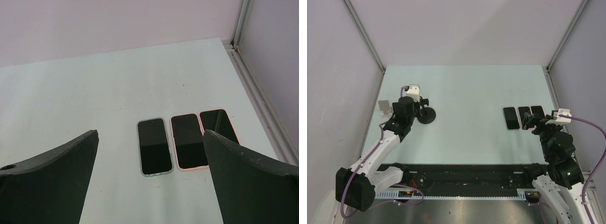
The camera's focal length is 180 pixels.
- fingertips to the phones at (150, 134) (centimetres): 32.4
